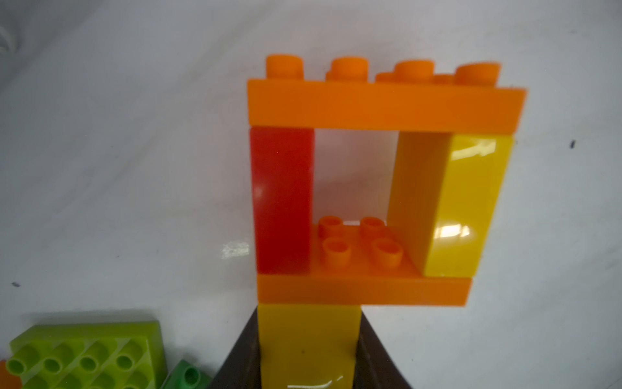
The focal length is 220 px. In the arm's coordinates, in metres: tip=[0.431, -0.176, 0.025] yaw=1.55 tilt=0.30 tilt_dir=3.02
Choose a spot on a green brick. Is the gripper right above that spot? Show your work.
Green brick: pixel (81, 355)
Spot straight below the gripper: (308, 312)
Offset right in the image ≈ -0.105 m
Offset up in the image ≈ -0.021 m
Image right, in the arm's axes = (cos(yaw), sin(yaw)) = (cos(1.55), sin(1.55)) = (0.021, 1.000)
Image up, in the arm's axes = (-sin(yaw), cos(yaw)) = (-1.000, 0.021)
Move = offset right · image right + offset up · image up = -0.105 · (0.021, 1.000) + (-0.021) · (-1.000, 0.021) = (0.019, -0.105) m
New position = tip + move = (0.431, -0.176) + (0.019, -0.105) = (0.450, -0.281) m
Length of the move = √(0.019² + (-0.105)²) = 0.107 m
Lined up (within 0.02 m)? 0.107 ≥ 0.02, so no
